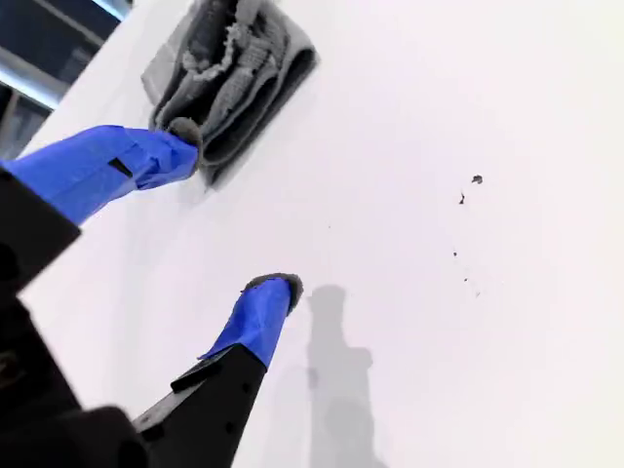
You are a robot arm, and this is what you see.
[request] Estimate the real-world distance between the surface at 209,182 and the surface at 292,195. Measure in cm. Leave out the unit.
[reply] 5.6
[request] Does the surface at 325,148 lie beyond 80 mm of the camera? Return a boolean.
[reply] true
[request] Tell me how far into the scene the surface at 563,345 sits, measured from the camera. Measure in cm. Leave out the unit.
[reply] 11.5
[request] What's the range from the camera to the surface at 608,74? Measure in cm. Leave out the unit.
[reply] 12.9
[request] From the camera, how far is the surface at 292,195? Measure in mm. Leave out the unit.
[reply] 185
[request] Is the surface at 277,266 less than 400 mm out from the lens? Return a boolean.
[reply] true
